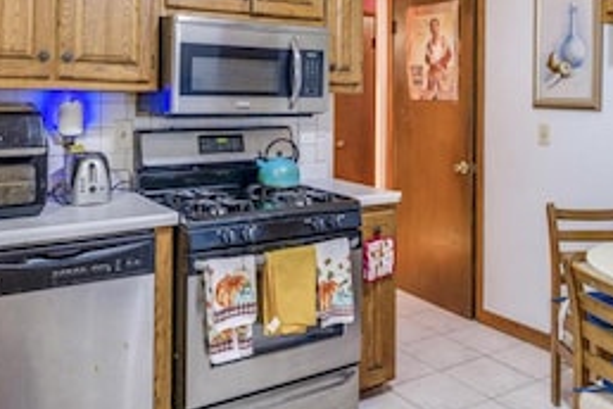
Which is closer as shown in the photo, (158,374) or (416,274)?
(158,374)

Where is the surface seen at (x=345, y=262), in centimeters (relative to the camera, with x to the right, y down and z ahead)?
(16, 21, 259)

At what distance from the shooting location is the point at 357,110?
4609 mm

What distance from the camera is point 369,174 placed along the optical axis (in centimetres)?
463

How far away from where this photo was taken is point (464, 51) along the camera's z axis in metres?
3.66

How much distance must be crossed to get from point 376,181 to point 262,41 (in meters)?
2.11

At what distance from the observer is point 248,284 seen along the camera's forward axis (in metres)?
2.36

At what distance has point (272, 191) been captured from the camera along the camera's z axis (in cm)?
279

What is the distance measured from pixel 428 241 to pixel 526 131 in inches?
41.5

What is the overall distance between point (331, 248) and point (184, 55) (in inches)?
36.9

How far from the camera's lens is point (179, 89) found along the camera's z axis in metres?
2.49

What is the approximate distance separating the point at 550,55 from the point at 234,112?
65.5 inches

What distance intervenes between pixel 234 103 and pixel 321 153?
0.75 m

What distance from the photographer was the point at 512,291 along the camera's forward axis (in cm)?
358

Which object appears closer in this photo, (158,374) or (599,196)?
(158,374)

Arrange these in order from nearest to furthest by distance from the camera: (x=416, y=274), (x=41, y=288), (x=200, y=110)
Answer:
(x=41, y=288)
(x=200, y=110)
(x=416, y=274)

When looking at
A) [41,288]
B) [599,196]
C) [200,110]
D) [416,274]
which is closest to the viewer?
[41,288]

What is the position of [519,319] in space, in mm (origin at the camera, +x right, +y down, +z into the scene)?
(1135, 580, 3560)

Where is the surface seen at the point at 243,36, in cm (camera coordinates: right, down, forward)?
(-26, -70, 258)

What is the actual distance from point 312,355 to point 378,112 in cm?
229

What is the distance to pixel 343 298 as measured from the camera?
2601mm

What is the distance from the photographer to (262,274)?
2413mm
